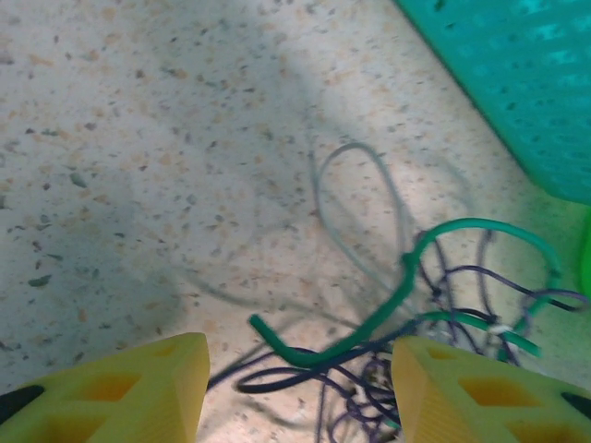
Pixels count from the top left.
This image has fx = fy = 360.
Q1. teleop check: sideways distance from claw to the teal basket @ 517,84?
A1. Right 0.081 meters.

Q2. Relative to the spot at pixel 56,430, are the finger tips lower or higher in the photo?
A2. Higher.

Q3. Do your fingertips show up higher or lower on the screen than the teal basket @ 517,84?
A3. Lower.

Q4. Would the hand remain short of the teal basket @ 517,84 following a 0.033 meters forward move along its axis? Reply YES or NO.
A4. YES.

